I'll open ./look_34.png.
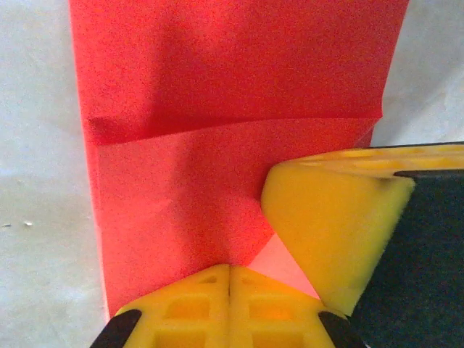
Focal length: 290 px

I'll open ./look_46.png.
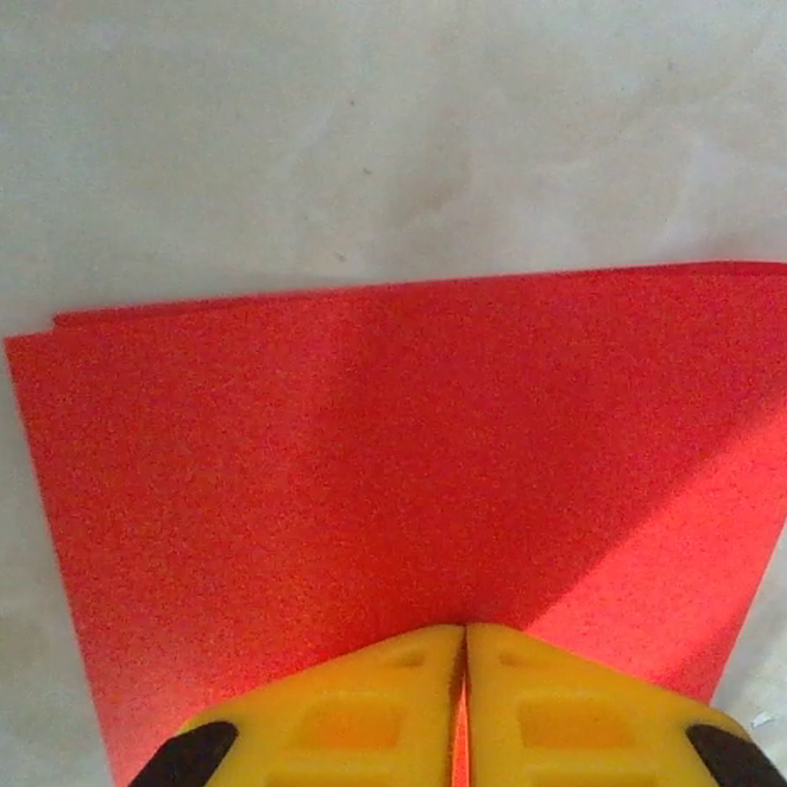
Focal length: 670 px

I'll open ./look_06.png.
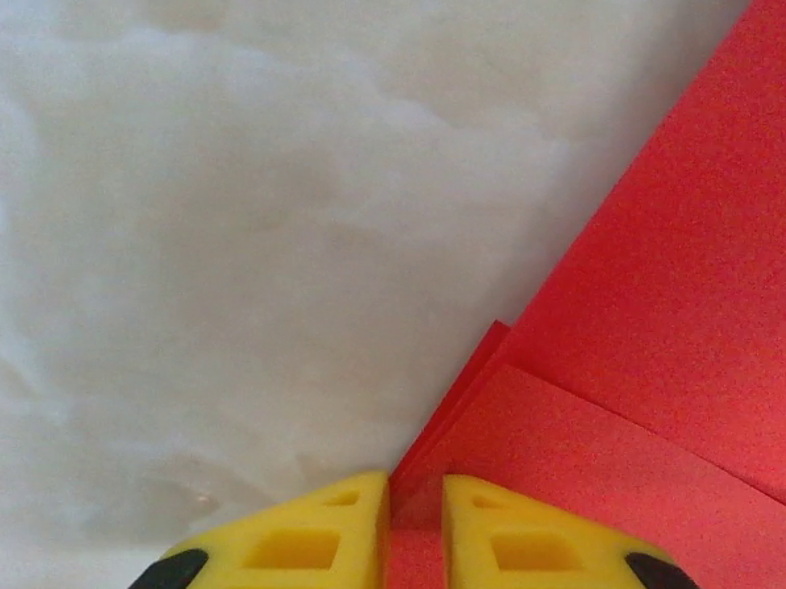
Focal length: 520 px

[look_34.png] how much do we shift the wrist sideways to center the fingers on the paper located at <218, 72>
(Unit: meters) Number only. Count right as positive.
-0.003
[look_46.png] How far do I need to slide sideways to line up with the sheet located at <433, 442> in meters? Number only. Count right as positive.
-0.003
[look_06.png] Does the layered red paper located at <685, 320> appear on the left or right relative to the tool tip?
right
